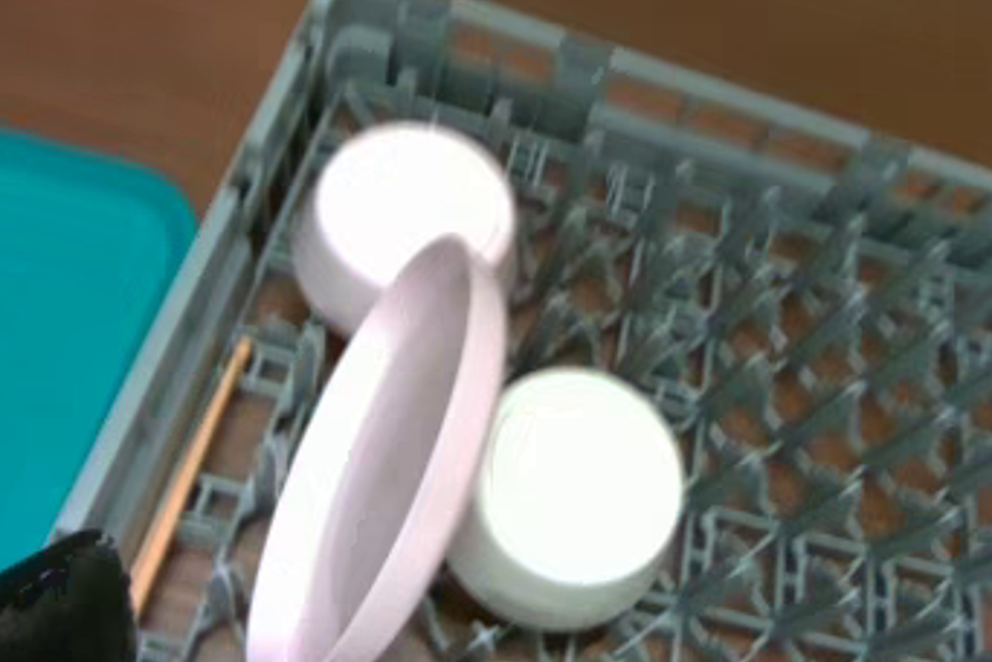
Input: Camera view: the pale-pink plate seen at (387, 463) left or right of the gripper?
Output: Left.
Input: Distance between end-effector fingertips and the white bowl seen at (413, 187)?
Output: 38.3 cm.
Input: how far forward along the gripper's axis is the pale-pink plate relative to the finger tips
Output: 23.9 cm.
